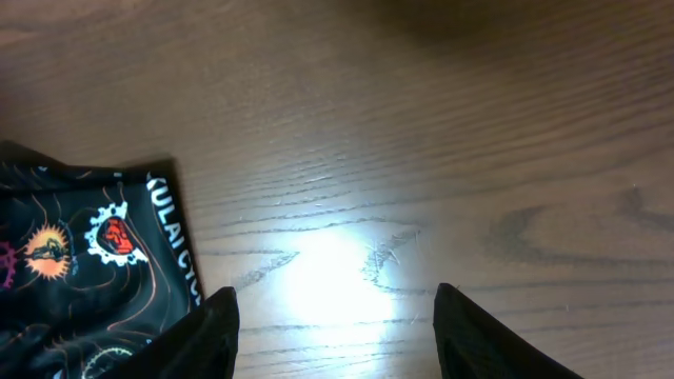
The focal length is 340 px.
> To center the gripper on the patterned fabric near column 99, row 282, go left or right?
Looks like left.
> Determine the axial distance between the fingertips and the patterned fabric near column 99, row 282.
120 millimeters more.
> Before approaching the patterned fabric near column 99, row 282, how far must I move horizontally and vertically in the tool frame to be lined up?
Shift 170 millimeters left and 92 millimeters down.
